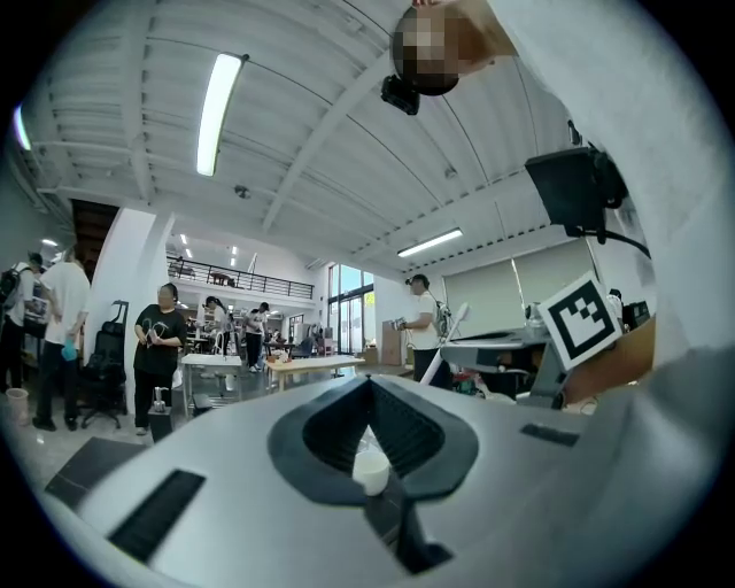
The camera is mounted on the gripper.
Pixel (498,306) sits 114.7 in from the camera.
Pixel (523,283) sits 103.3 in from the camera.
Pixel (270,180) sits 64.2 in from the camera.
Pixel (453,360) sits 6.7 in from the camera.
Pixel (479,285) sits 126.0 in from the camera.
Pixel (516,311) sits 105.8 in from the camera.
